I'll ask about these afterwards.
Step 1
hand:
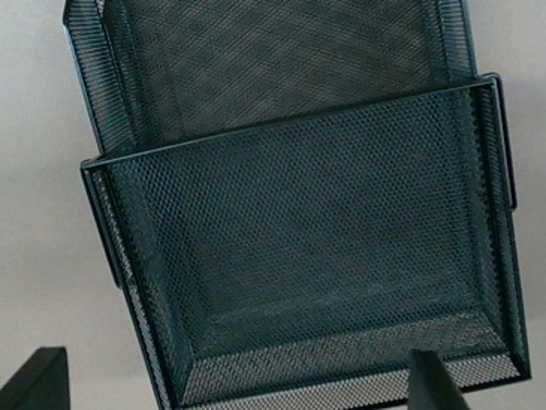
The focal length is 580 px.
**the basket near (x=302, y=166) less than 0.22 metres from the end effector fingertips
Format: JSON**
{"value": false}

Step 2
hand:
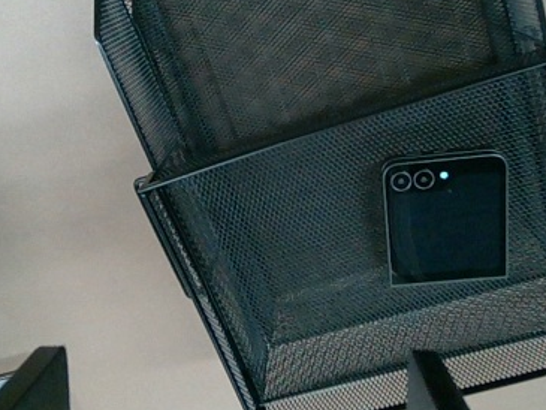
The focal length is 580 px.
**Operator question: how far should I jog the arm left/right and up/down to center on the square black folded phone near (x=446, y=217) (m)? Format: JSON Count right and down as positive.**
{"right_m": 0.11, "down_m": 0.00}

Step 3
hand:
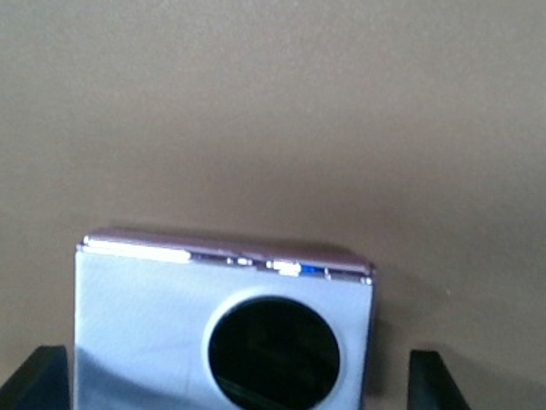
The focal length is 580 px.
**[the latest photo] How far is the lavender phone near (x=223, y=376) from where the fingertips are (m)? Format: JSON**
{"value_m": 0.02}

